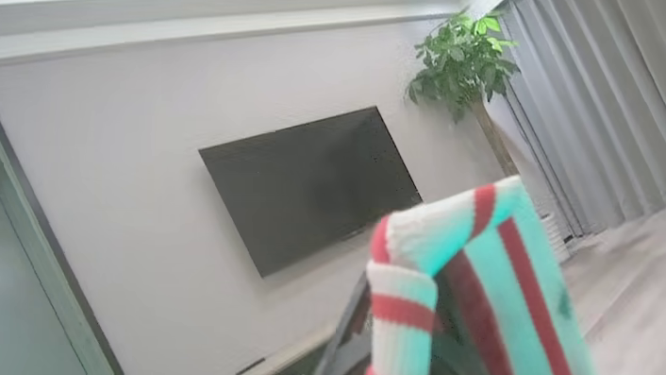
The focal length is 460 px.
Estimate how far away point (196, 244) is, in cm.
230.5
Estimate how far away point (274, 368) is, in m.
1.982
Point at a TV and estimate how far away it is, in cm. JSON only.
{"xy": [309, 179], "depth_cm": 266.8}
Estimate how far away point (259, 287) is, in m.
2.418
